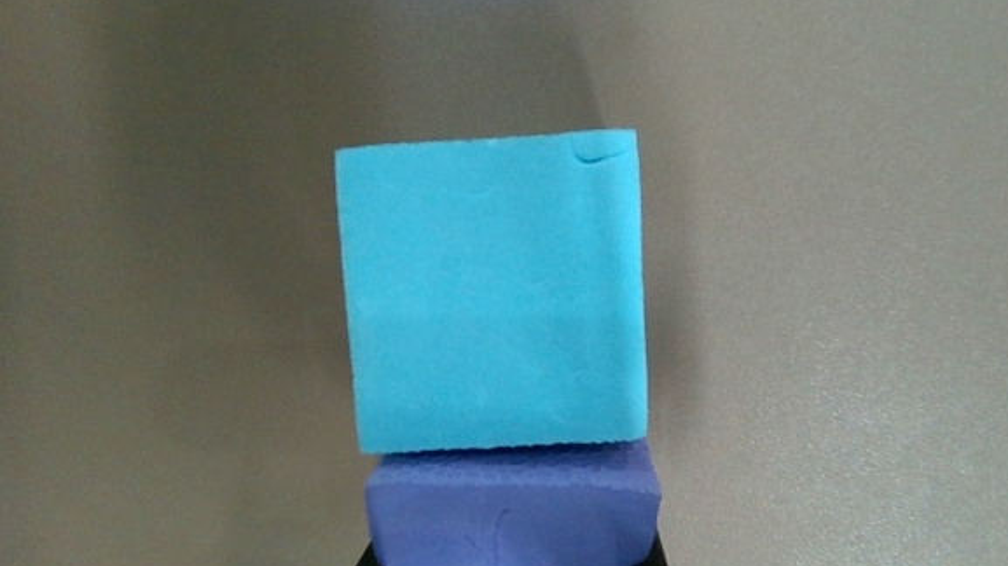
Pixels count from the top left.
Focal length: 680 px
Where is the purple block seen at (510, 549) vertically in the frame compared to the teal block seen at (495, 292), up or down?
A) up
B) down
B
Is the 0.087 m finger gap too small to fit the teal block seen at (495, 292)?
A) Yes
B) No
B
